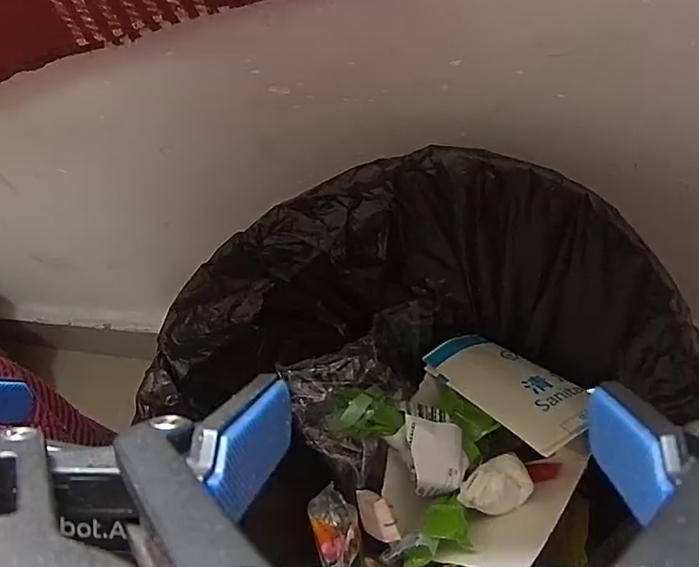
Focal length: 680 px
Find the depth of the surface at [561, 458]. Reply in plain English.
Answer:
The depth is 39.6 centimeters.
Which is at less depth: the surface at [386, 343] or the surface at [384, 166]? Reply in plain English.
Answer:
The surface at [384, 166] is nearer.
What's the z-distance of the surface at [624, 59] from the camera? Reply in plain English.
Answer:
The camera is 32.5 centimeters from the surface at [624, 59].
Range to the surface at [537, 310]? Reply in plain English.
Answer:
Its depth is about 41.2 centimeters.
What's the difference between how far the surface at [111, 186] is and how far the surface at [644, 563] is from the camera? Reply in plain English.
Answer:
The surface at [111, 186] is 50.0 centimeters farther back.
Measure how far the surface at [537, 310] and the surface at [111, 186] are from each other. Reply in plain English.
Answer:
I get 36.3 centimeters.
